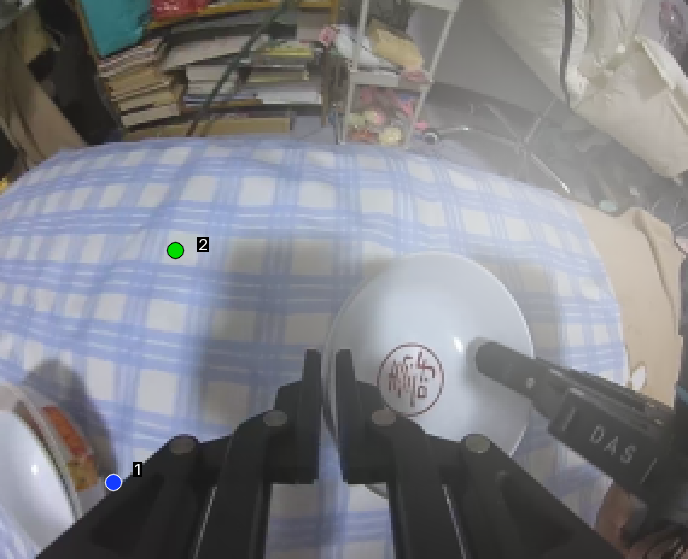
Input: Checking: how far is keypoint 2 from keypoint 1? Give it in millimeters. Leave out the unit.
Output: 188
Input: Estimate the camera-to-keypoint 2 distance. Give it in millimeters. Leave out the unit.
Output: 204
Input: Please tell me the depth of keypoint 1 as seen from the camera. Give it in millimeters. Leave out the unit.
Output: 129
